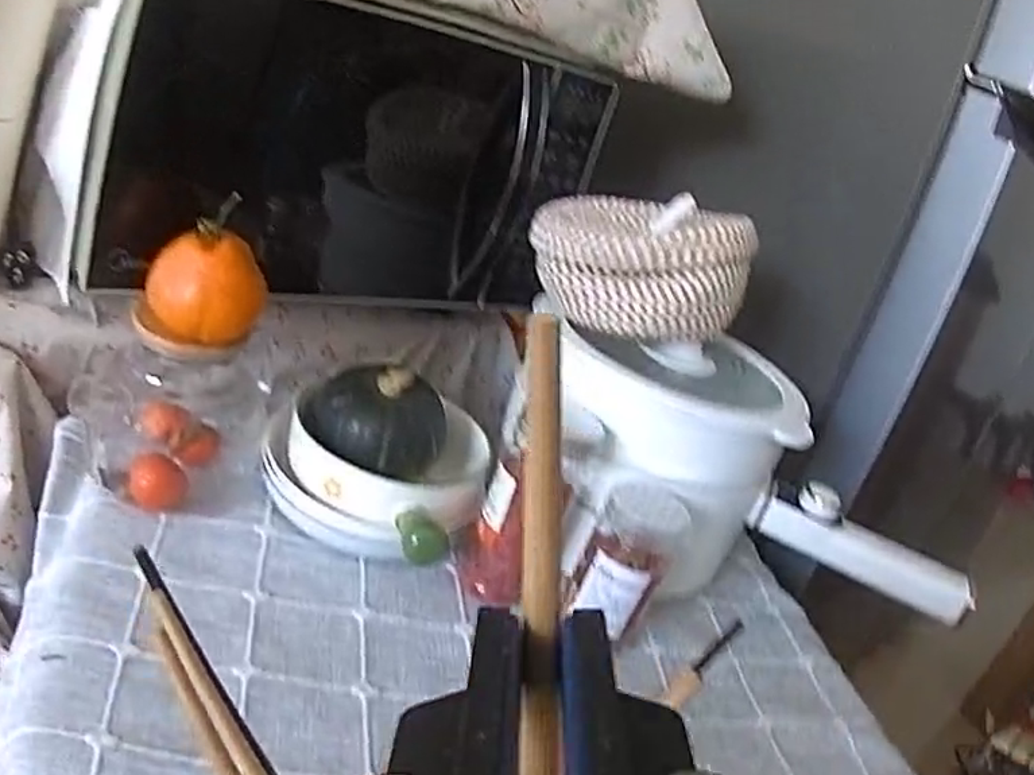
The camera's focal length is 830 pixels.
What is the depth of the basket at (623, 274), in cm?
60.4
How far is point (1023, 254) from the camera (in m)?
0.771
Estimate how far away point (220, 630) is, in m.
0.460
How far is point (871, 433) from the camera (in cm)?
74.5
